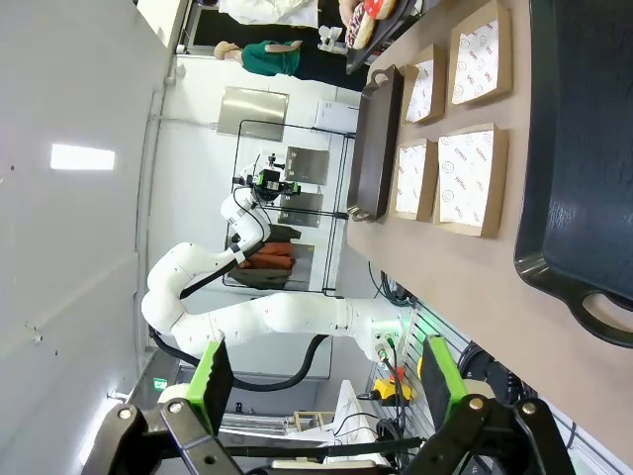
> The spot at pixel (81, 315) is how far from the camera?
around 2.63 m
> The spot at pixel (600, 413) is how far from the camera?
around 0.22 m
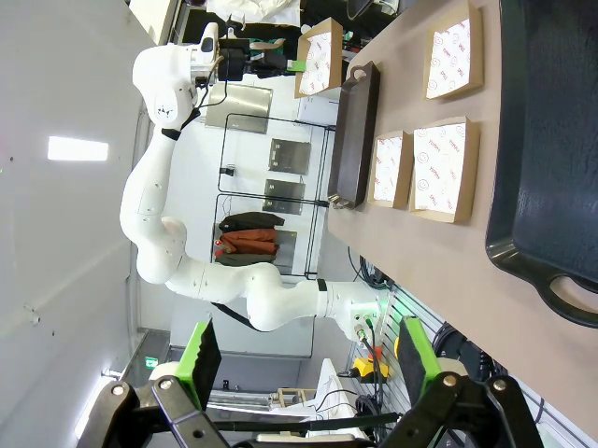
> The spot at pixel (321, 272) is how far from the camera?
around 4.30 m
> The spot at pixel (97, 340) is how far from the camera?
around 3.00 m
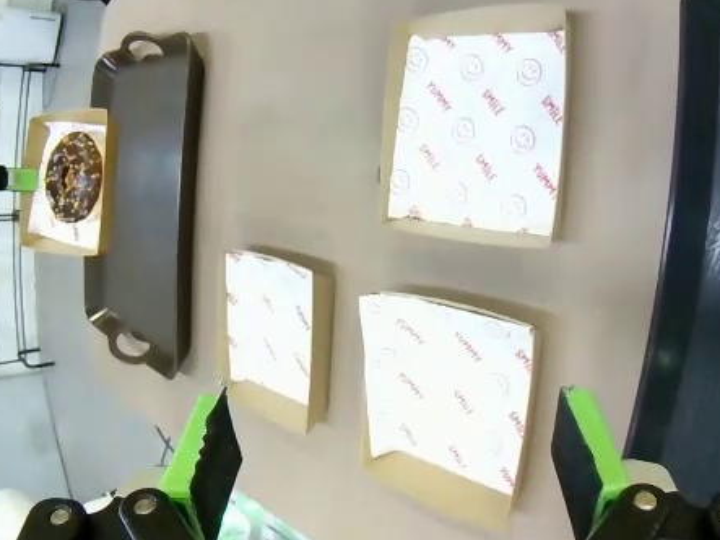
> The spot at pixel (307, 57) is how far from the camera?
around 0.49 m
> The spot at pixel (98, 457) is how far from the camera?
around 3.16 m
